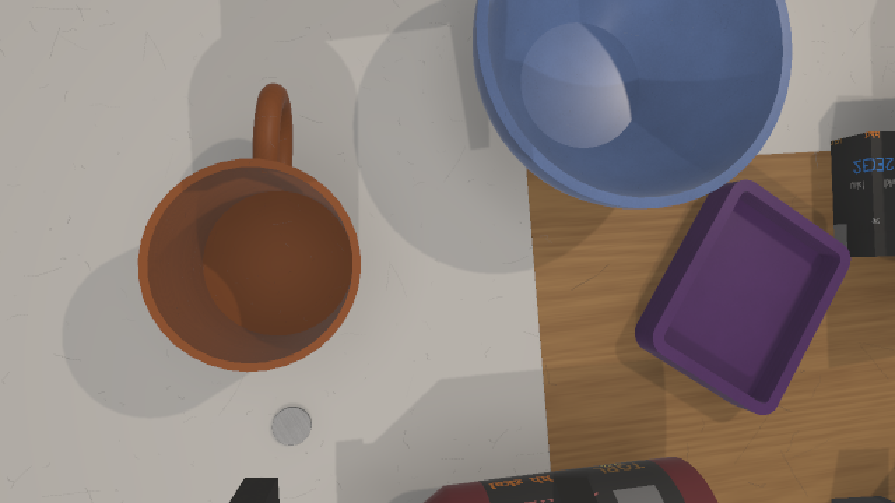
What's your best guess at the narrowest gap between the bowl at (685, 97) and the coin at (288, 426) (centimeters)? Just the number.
15.9
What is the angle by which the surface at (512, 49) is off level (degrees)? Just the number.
47
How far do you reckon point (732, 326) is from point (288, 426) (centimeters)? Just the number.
24.2
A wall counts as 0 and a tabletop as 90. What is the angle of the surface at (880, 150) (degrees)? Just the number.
90
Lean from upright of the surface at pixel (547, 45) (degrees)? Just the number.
90
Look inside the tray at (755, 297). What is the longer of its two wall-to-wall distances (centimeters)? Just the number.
9.3
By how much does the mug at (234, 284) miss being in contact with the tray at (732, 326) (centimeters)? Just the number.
15.3
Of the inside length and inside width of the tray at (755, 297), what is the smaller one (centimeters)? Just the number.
7.0
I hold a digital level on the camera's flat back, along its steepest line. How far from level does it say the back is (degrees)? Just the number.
10
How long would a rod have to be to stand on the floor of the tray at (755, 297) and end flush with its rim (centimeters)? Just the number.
1.3
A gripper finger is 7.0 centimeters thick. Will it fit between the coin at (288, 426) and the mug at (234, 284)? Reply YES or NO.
NO
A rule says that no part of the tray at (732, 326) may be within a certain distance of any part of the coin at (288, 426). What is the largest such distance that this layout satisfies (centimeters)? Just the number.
17.7
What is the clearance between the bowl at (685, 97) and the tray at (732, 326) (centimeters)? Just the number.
3.8
